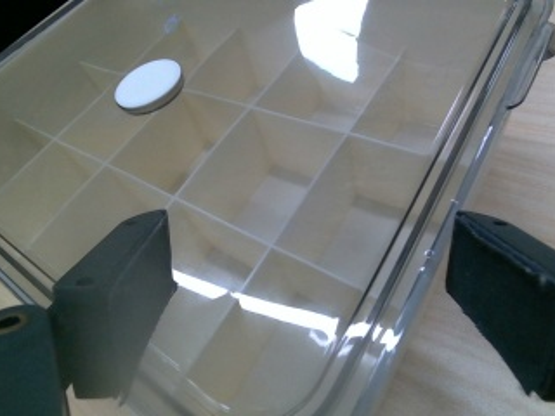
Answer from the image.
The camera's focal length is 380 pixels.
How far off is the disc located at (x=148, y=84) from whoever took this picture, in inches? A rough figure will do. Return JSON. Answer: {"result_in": 7}
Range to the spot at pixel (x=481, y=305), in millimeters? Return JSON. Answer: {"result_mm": 83}
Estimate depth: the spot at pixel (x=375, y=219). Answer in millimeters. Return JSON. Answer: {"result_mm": 196}
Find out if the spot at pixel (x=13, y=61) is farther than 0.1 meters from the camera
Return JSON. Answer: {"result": true}
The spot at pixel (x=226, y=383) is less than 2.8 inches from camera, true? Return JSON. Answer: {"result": false}
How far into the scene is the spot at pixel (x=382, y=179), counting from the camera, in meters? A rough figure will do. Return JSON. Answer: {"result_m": 0.18}
